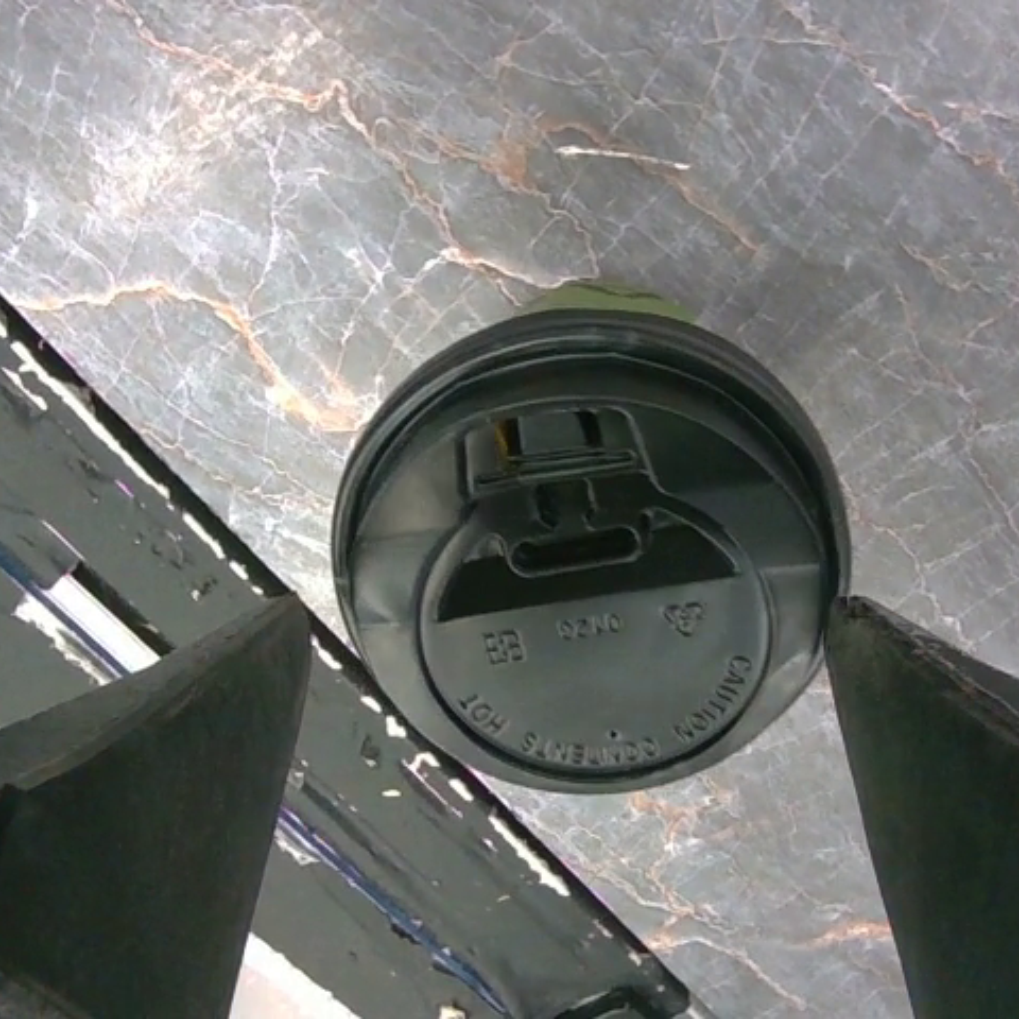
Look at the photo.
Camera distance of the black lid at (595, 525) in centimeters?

That's 14.6 centimetres.

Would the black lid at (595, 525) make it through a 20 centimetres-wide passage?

yes

